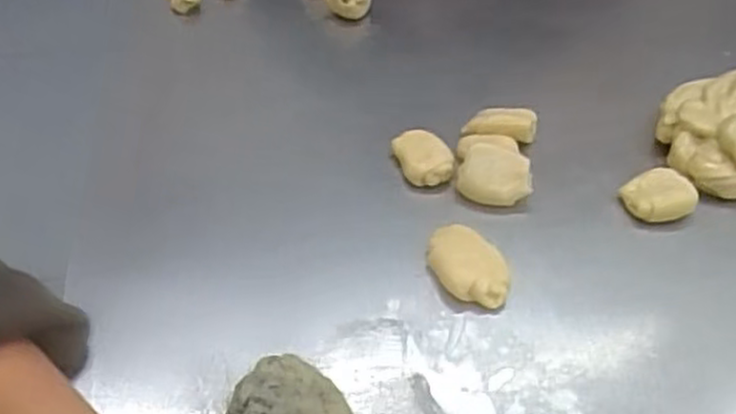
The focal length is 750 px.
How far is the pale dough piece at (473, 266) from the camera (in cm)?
43.5
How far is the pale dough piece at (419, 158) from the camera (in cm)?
50.3
